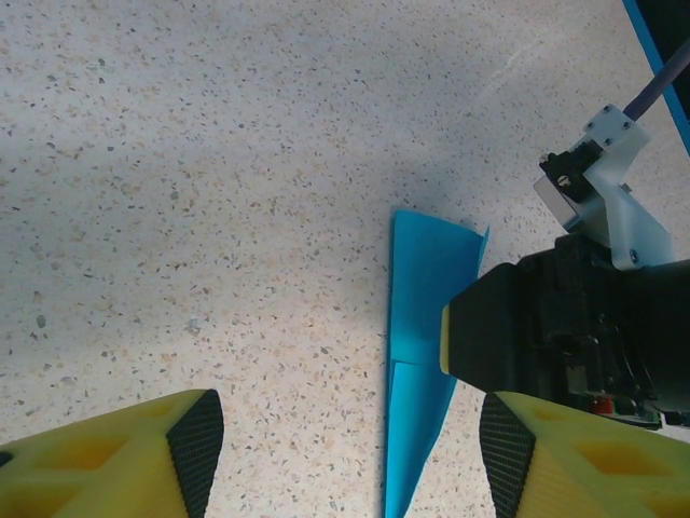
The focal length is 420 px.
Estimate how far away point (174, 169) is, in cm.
22.9
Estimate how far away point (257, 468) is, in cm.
20.5
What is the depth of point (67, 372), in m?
0.18
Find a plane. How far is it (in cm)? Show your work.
Location: (421, 292)
Opposite edges: (382, 488), (441, 220)
Apparent size = √((441 − 382)² + (488 − 220)²) = 274 px
Actual size ≈ 17.6 cm
Depth = focal length × actual size ÷ apparent size = 420 × 17.6 ÷ 274 = 27.0 cm
